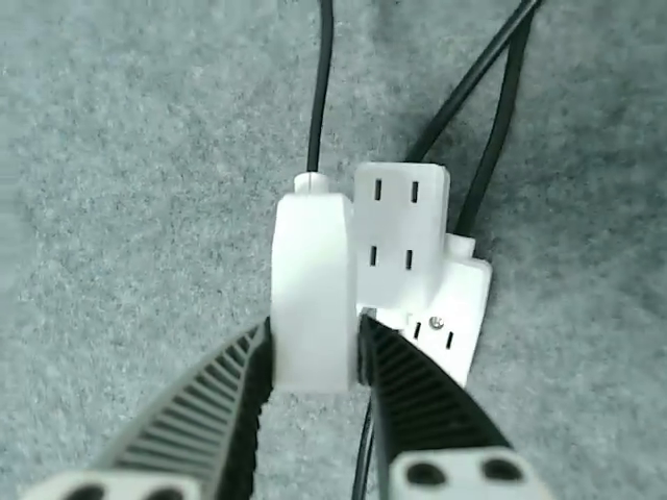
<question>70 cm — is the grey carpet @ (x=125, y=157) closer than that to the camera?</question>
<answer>Yes</answer>
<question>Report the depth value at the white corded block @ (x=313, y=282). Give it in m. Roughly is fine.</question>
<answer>0.13</answer>
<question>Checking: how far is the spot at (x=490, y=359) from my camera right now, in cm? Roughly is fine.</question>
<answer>20</answer>
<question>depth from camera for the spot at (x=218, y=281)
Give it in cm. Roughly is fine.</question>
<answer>26</answer>
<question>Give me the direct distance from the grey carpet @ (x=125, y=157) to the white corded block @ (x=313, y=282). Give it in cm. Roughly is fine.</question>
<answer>18</answer>
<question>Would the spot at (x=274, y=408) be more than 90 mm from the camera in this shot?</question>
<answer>Yes</answer>
